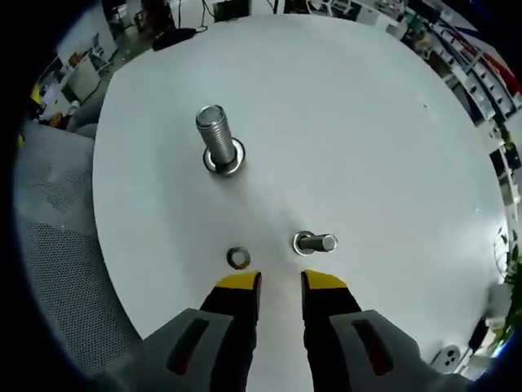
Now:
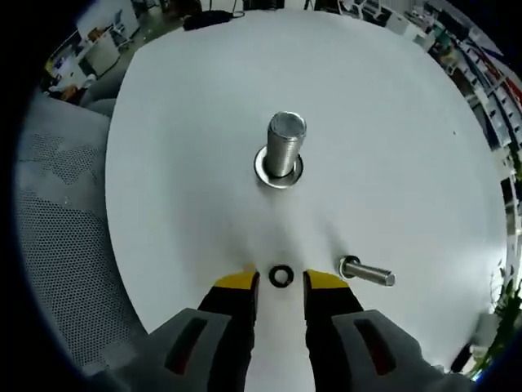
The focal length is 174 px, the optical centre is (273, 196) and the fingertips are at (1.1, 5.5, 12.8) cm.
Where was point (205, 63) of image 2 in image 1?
[174, 79]
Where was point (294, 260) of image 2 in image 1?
[252, 243]
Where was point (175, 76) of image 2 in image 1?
[149, 94]
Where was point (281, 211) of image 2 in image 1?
[235, 197]
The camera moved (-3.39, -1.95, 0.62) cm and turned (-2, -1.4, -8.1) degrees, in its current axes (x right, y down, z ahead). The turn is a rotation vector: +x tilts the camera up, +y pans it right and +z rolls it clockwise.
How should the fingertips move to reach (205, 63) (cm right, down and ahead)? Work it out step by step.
Match in image 1: (174, 79)
Lens distortion: too large to triangulate
Estimated depth ≈ 17.5 cm
Right of the camera ≈ -9.5 cm
Down from the camera ≈ -18.6 cm
From the fingertips = (right, down, depth) − fingertips = (-9.5, -18.6, 17.5) − (1.1, 5.5, 12.8) = (-10.6, -24.1, 4.7) cm
Between the fingers? no
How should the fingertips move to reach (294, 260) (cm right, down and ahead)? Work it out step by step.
Match in image 1: (252, 243)
Lens distortion: small
Without the rotation = (252, 243) rotated by (2, 1.4, 8.1) degrees = (251, 233)
Parallax in x = 251 − 294 = -43 px
Pixels from centre = 251 − 273 = -22 px
Depth = (focal length × move right − pixels from centre × move ahead) / parallax = (174 × (-3.39) − (-22) × 0.62) / (-43) = (-589.86 − (-13.64)) / (-43) = -576.22 / (-43) = 13.4 cm
Right of the camera ≈ 1.7 cm
Down from the camera ≈ 5.2 cm
From the fingertips = (right, down, depth) − fingertips = (1.7, 5.2, 13.4) − (1.1, 5.5, 12.8) = (0.6, -0.3, 0.6) cm
Between the fingers? maybe
